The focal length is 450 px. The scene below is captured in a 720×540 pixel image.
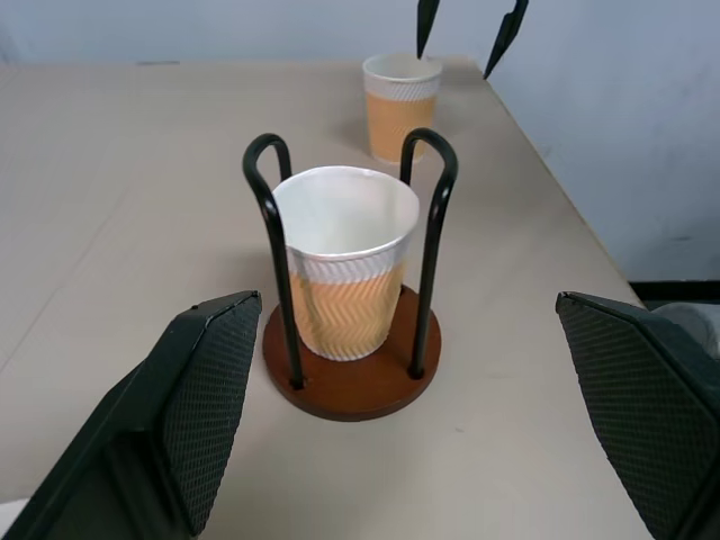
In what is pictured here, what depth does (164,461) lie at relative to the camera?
0.198ft

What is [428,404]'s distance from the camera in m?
0.240

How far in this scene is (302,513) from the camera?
19.9cm

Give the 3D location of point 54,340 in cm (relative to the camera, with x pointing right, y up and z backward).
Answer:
(-19.0, -4.2, -27.3)

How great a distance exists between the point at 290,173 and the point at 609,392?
18.8 centimetres

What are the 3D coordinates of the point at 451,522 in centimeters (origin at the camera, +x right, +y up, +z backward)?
(4.1, -11.2, -19.7)

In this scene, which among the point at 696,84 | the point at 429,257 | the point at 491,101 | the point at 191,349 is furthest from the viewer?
the point at 696,84

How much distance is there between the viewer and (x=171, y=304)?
0.292 meters

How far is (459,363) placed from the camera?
25.7 cm

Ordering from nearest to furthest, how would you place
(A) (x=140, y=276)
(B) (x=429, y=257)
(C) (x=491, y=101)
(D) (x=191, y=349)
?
(D) (x=191, y=349) < (B) (x=429, y=257) < (A) (x=140, y=276) < (C) (x=491, y=101)

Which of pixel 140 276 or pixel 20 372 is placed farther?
pixel 140 276

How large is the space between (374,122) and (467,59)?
29.3 cm

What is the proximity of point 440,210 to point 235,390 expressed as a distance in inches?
4.56

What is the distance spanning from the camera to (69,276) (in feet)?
1.031

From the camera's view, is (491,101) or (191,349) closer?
(191,349)

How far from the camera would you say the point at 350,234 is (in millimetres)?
254

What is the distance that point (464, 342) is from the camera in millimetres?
268

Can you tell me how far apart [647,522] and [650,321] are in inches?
1.30

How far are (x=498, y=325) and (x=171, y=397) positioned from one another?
243 millimetres

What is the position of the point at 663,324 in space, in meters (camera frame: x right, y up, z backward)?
(0.051, -0.009, -0.074)

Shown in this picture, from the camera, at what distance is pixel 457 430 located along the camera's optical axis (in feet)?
0.751

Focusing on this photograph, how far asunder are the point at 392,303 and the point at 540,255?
6.04 inches

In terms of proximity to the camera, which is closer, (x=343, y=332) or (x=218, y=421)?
(x=218, y=421)
